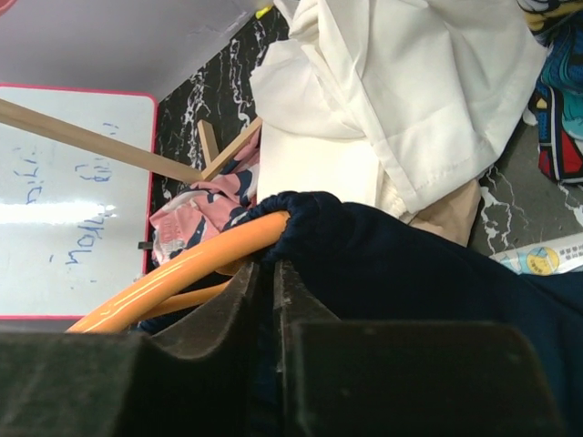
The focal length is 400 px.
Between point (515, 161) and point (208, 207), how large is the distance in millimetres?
373

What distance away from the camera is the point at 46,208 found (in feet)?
2.227

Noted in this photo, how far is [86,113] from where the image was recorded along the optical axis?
724 mm

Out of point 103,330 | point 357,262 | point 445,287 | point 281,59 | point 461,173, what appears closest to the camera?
point 103,330

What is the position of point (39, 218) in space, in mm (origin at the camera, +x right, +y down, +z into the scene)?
(-436, 1, 674)

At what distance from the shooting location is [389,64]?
355mm

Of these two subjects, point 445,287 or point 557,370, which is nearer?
point 445,287

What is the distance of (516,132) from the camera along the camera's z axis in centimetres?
35.1

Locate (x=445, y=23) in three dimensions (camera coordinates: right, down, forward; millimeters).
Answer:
(141, -178, 361)

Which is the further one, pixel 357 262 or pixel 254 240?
pixel 357 262

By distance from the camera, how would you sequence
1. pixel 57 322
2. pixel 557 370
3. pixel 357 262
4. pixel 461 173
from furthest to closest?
pixel 57 322
pixel 461 173
pixel 557 370
pixel 357 262

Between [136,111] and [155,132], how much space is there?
2.14 inches

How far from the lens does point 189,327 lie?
8.1 cm

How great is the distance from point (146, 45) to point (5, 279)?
1.580 feet

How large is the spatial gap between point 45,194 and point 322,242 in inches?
27.49

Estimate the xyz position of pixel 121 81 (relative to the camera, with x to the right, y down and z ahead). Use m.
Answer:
(-0.353, -0.284, 0.815)

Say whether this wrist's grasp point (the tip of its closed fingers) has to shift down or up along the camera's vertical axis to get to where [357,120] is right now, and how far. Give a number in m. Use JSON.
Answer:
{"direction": "up", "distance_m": 0.106}

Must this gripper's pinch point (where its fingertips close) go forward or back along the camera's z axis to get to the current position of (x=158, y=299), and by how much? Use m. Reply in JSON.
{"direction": "back", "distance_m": 0.021}

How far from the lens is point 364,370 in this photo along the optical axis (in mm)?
32

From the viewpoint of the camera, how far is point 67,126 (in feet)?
1.458

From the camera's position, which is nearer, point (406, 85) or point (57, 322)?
point (406, 85)

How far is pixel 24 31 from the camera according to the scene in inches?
27.05

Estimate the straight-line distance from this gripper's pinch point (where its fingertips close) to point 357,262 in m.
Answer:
0.040

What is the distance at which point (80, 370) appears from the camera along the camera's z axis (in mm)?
31

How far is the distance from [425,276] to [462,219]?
0.180m

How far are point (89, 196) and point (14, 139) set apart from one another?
0.168 m

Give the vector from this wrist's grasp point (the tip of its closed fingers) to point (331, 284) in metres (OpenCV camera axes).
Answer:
(0.026, 0.008, 0.014)
